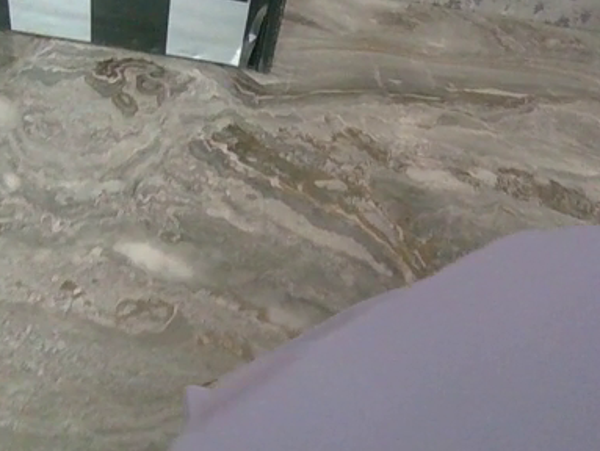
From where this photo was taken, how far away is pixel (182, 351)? 23.0 cm.
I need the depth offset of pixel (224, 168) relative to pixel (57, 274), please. 5.8 cm.
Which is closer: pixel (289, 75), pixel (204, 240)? Pixel (204, 240).
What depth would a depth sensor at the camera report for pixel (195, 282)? 25.1 cm.
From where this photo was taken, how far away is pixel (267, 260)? 26.6 cm.
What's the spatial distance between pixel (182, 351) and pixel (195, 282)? 3.1 cm.
